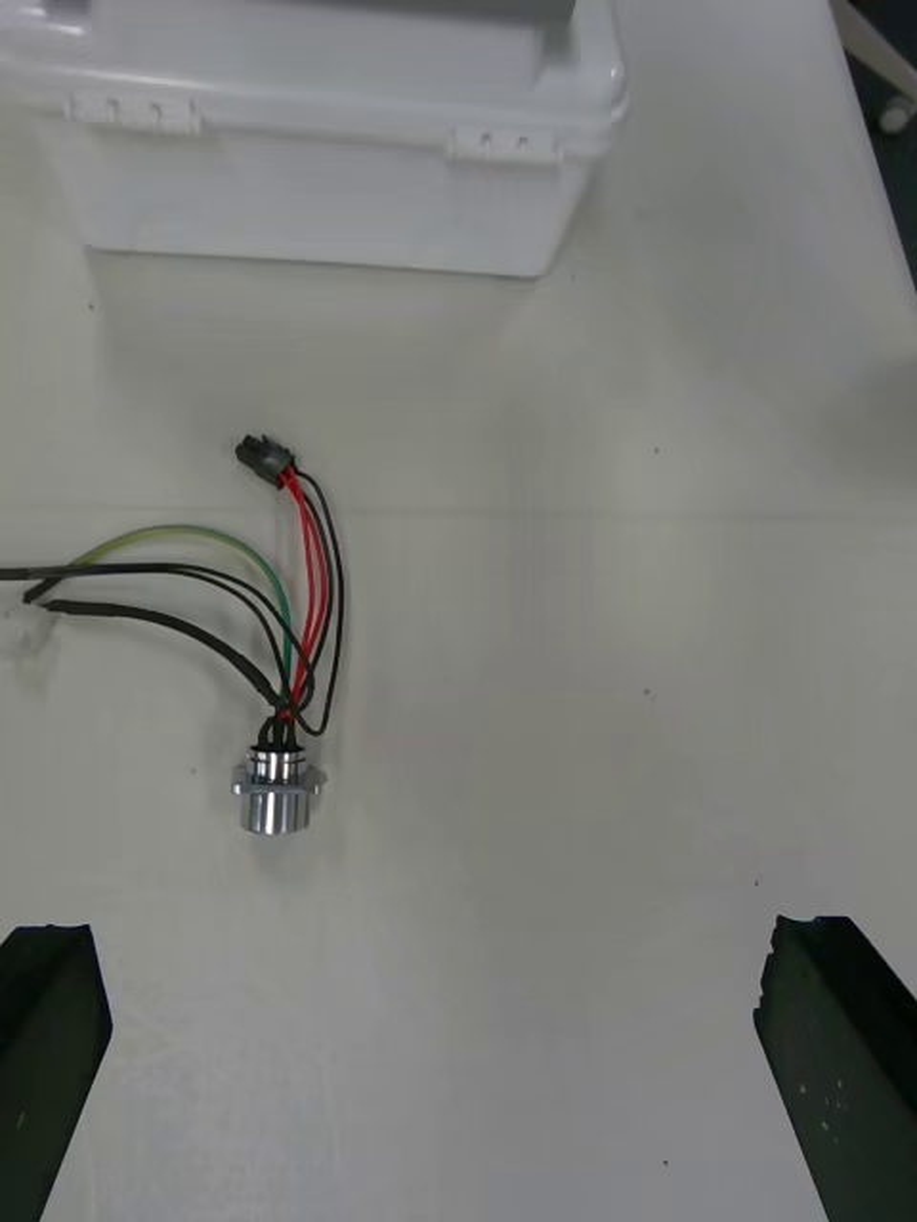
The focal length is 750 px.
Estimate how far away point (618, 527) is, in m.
0.353
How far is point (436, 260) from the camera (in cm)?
37.4
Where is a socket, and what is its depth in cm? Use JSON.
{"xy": [277, 791], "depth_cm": 27.9}
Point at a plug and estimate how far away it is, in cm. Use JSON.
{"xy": [262, 461], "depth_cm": 33.1}
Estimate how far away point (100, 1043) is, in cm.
10.4
